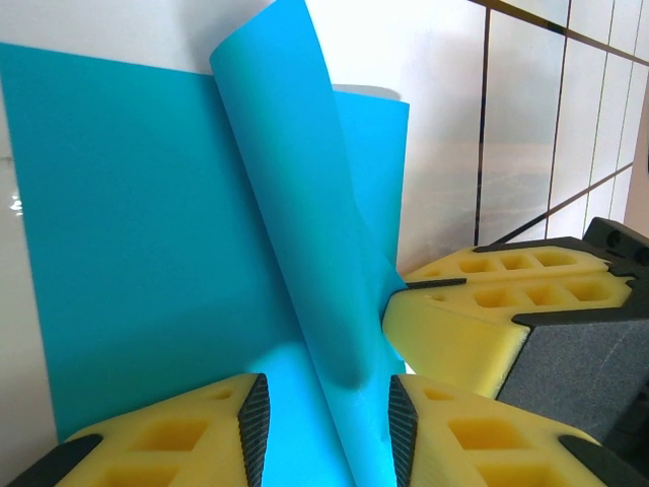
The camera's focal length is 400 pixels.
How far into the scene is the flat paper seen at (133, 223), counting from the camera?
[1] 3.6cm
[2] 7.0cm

[2]

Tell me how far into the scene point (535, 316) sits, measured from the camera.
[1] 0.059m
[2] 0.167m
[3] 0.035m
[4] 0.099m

[4]

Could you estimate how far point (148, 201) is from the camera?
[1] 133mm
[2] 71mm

[2]

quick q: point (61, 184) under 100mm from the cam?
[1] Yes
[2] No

[1]

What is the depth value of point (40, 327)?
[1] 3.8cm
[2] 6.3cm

[2]

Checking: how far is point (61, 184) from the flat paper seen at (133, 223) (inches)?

0.5in

